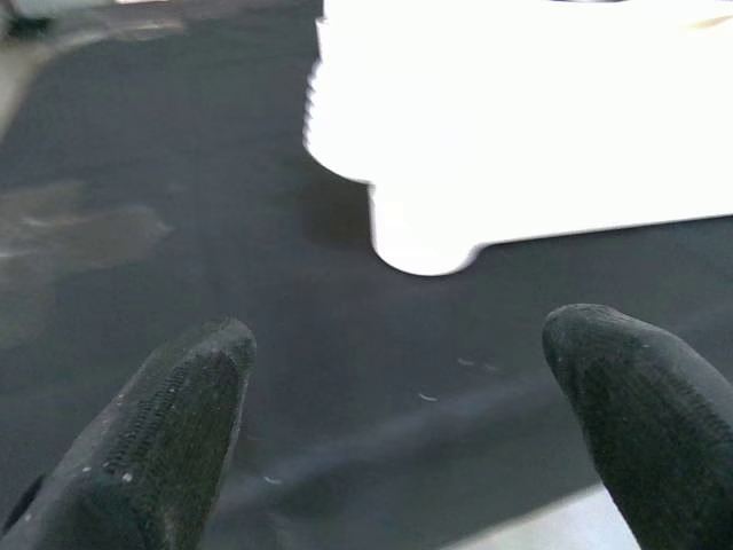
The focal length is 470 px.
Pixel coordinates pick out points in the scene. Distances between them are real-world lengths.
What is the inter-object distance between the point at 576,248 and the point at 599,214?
0.022m

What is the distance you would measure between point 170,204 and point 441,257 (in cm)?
19.0

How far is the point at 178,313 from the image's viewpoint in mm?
245

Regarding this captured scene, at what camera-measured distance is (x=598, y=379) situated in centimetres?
8.1

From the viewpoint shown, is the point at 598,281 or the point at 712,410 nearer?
the point at 712,410

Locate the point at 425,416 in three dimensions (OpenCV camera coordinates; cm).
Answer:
(2.6, 5.9, 20.3)

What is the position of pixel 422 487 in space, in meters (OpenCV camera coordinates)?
(0.024, 0.088, 0.200)

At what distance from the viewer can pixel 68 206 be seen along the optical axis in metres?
0.326

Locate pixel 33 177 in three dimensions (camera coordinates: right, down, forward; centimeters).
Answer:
(-25.3, -7.9, 36.1)

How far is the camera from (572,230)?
27.3 cm

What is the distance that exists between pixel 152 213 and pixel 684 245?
0.329 metres

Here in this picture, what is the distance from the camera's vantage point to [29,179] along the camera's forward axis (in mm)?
359

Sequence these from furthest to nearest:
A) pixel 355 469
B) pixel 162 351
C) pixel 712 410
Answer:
pixel 355 469
pixel 162 351
pixel 712 410

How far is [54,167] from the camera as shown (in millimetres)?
368

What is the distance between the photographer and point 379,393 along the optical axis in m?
0.208

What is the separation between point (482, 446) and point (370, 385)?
5.5 cm

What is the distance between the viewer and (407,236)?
24.0 cm

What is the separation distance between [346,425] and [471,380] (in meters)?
0.059

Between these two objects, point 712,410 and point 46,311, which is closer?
point 712,410

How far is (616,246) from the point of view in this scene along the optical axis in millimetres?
270

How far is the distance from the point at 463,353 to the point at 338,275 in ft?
0.265

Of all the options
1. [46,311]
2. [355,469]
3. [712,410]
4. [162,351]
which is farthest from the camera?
[46,311]
